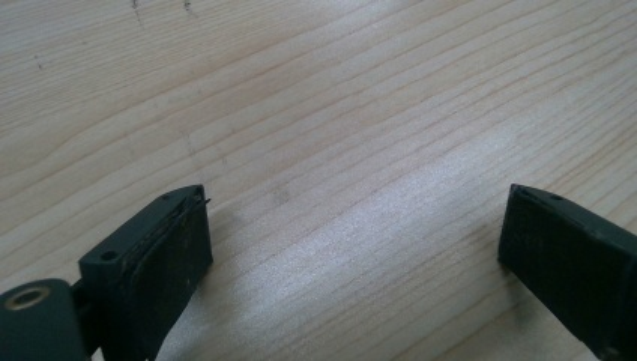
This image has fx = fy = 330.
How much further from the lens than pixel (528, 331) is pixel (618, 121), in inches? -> about 1.0 inches
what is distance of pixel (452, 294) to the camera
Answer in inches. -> about 3.7 inches
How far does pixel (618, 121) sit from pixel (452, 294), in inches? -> about 3.5 inches
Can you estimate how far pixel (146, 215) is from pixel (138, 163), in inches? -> about 2.0 inches
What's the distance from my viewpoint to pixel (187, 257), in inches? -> about 3.0 inches
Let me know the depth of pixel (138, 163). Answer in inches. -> about 4.4 inches
